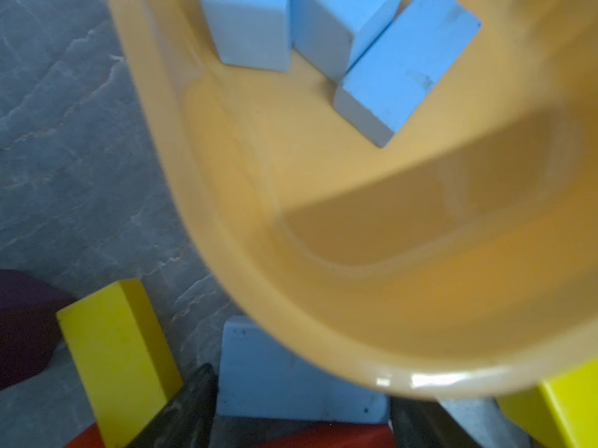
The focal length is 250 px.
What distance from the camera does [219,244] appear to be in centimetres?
4.1

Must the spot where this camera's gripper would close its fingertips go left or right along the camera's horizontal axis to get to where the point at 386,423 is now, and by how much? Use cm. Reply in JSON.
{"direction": "right", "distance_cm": 2.9}

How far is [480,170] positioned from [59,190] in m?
0.182

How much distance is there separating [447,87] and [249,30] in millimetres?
90

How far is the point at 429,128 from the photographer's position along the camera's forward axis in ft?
0.369

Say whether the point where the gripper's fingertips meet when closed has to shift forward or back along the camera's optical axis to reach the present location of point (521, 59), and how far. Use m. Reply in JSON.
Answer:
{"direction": "forward", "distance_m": 0.023}

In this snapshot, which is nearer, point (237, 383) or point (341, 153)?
point (237, 383)

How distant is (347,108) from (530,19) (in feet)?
0.320

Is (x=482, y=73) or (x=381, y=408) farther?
(x=482, y=73)

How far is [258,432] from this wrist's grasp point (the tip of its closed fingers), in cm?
3.0

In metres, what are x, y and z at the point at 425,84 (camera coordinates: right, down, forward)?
(0.050, -0.051, 0.099)

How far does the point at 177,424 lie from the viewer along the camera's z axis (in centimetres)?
6.5

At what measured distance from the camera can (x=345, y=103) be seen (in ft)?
0.339

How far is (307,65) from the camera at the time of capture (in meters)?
0.114

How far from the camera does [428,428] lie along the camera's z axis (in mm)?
64

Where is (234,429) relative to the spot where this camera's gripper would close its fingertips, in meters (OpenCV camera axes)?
(-0.026, 0.023, 0.002)

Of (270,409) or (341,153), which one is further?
(341,153)

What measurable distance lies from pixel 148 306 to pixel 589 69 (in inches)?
7.97

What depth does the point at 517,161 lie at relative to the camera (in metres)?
0.111

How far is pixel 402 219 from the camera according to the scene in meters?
0.106

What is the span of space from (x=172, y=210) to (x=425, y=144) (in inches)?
4.47

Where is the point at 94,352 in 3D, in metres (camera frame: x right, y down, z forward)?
(-0.071, 0.042, 0.088)

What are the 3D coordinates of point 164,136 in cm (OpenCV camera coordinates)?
(-2.3, -1.4, 4.3)

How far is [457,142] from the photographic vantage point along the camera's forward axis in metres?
0.112
